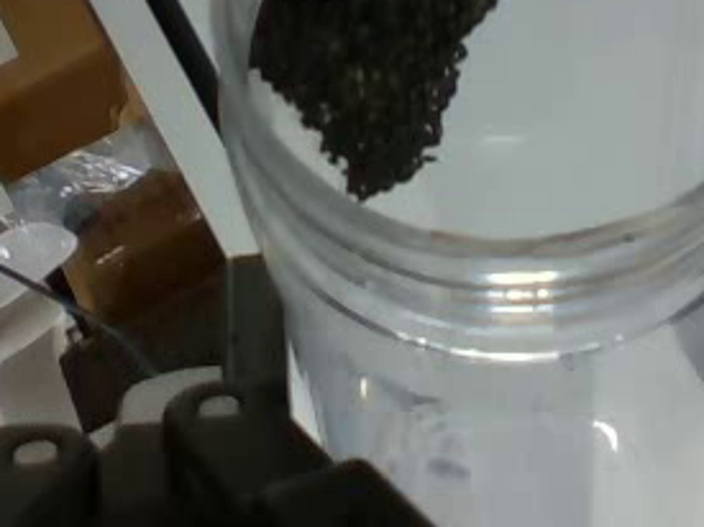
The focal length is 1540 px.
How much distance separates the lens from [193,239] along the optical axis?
1804mm

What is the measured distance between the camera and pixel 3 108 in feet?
4.358

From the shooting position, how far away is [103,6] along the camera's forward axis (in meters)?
1.133

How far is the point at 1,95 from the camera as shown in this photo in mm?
1326

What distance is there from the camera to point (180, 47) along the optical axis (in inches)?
37.25

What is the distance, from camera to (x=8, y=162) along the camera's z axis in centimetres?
133.9

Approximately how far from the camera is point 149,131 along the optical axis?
1.333m

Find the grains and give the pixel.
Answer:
[398,24]

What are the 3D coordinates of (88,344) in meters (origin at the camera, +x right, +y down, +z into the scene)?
(-0.314, 0.096, 1.847)

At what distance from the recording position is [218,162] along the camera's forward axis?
1126 millimetres

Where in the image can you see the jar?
(549, 101)
